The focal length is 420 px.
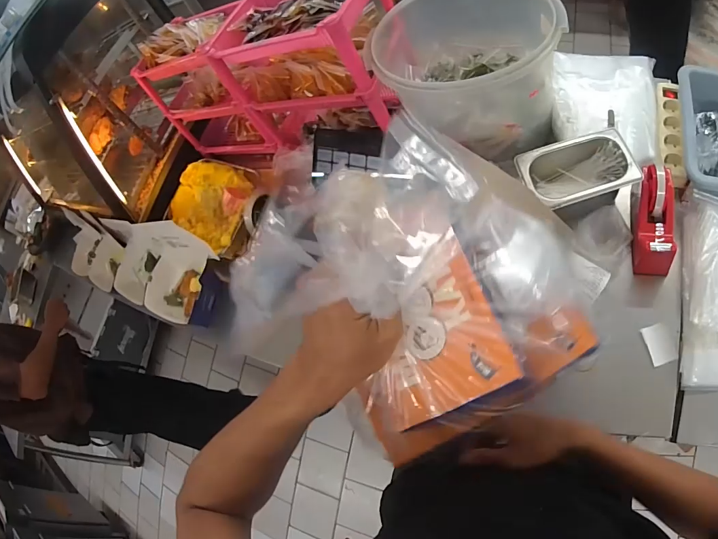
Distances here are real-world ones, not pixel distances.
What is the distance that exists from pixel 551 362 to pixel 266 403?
0.23 meters

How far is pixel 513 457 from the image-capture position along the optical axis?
16.43 inches

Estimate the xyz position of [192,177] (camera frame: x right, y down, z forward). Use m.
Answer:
(-0.407, -0.202, 0.927)

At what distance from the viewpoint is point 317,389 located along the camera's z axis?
1.003 feet

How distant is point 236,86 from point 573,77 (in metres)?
0.67

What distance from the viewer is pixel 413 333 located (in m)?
0.32

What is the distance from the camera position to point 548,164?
1.922ft

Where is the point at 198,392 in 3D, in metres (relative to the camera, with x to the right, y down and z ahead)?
(-0.878, 0.639, 2.031)

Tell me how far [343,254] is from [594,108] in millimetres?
665

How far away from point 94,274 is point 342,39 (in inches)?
43.36

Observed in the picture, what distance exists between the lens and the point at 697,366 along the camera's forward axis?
1.403ft

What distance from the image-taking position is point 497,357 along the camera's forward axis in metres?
0.28

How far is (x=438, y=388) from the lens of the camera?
298 millimetres

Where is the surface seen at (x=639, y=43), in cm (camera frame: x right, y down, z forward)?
(116.6, -99.8, 132.2)

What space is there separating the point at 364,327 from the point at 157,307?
0.85 meters

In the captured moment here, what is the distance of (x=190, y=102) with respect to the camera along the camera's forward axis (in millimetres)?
990

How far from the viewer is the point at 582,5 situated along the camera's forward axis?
182.3 cm
